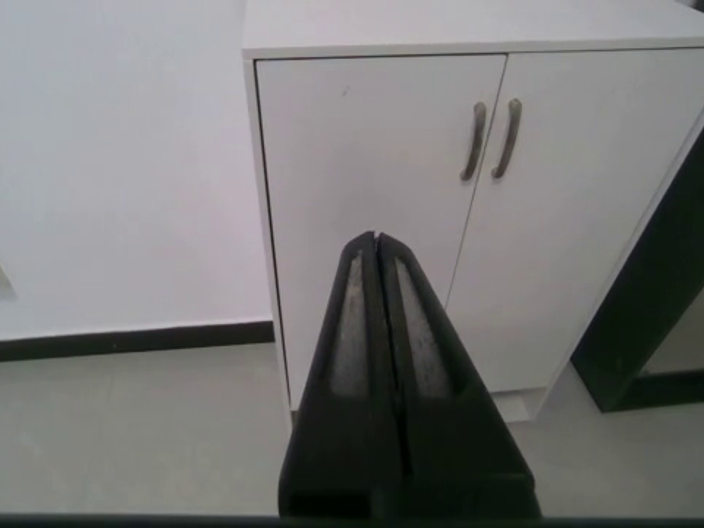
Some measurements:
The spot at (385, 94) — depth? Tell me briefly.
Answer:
About 44.0 centimeters.
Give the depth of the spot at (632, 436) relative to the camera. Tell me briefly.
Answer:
Roughly 93.4 centimeters from the viewpoint.
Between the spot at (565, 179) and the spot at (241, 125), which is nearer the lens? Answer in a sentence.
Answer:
The spot at (565, 179) is closest.
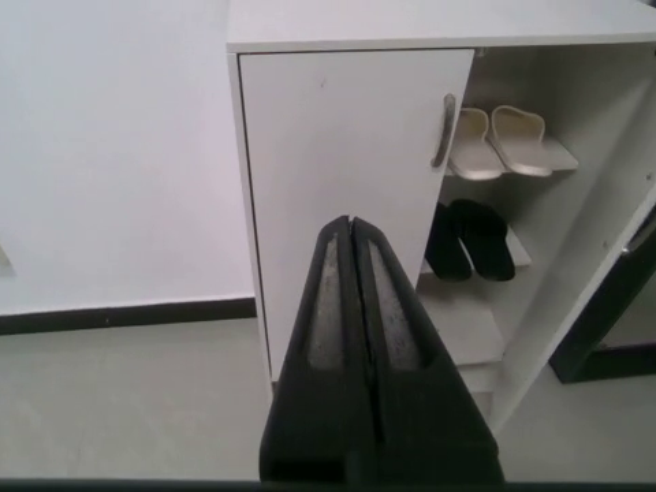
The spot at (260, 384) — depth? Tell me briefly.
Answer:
About 92.5 centimeters.
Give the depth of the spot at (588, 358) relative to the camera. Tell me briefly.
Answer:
Roughly 89.5 centimeters from the viewpoint.
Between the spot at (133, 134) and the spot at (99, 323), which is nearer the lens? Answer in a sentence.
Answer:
The spot at (133, 134) is closest.
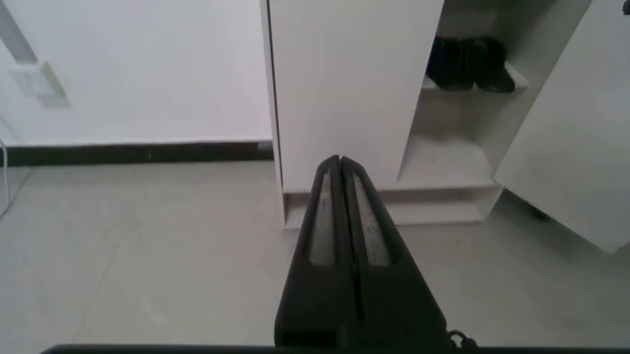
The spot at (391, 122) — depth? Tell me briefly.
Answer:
About 53.9 centimeters.
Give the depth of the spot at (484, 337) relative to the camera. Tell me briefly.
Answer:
Roughly 57.4 centimeters from the viewpoint.
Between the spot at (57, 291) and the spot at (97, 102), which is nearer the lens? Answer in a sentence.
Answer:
The spot at (57, 291) is closest.
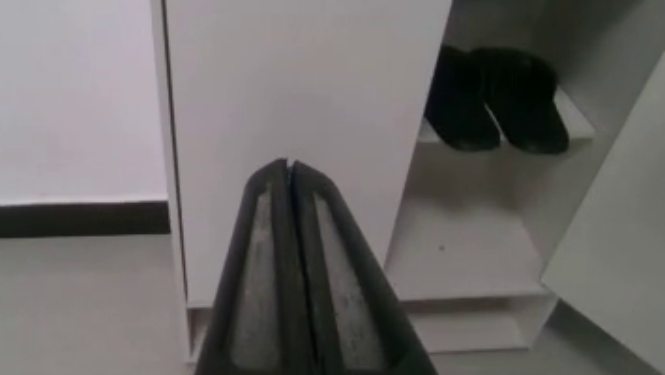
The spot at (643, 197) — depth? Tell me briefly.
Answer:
About 65.8 centimeters.
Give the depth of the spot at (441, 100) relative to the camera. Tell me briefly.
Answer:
Roughly 70.9 centimeters from the viewpoint.
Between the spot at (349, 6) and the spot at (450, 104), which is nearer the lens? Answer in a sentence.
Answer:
The spot at (349, 6) is closest.
